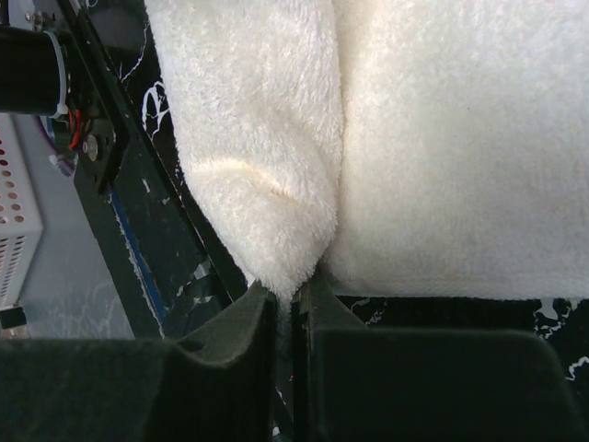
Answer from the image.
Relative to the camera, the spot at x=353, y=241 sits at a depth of 5.1 in.
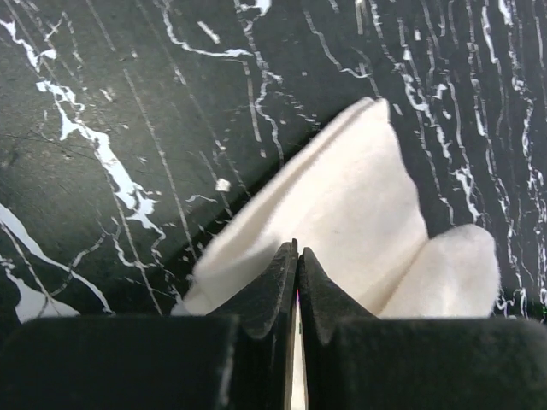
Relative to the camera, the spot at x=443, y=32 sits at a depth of 10.8 in.
